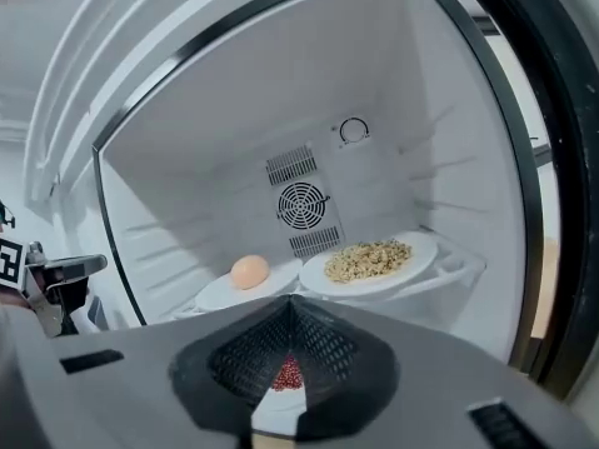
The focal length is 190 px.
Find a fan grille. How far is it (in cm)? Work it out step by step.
Pixel: (300, 205)
Opposite edges: (288, 225), (314, 186)
Span in the image = sqrt((314 - 288)**2 + (225 - 186)**2) = 47 px
Actual span ~ 8.2 cm
Distance = focal length * actual span / span in the image = 190 * 8.2 / 47 = 33.1 cm
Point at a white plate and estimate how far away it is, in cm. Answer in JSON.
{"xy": [423, 243], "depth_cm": 19.3}
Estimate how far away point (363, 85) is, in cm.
22.3
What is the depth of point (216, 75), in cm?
14.8
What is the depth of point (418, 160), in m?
0.20
